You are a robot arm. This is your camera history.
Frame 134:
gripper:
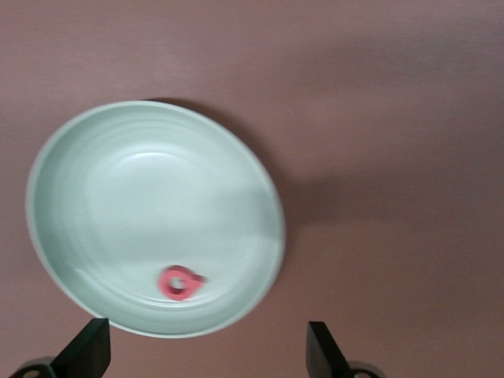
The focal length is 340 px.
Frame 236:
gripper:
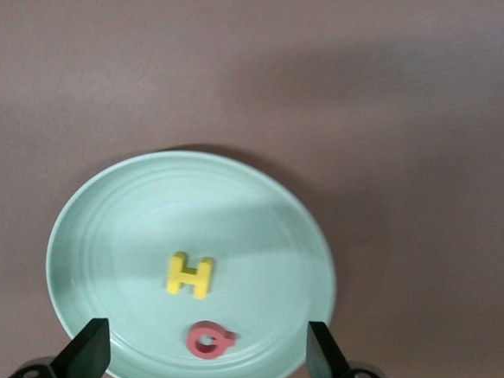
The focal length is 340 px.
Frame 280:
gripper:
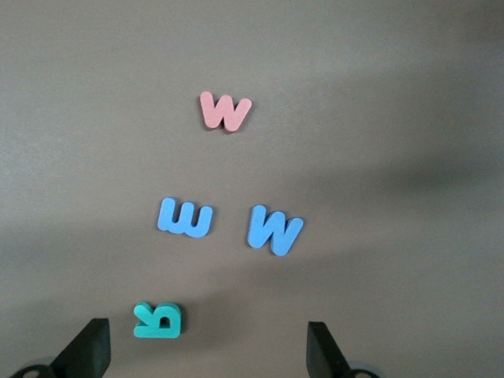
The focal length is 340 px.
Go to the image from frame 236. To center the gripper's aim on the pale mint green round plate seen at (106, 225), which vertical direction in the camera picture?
up
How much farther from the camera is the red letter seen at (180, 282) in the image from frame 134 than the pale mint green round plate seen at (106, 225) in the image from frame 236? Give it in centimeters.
5
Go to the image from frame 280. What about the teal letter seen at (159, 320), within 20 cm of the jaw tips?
yes
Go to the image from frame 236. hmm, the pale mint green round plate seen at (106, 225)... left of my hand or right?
left
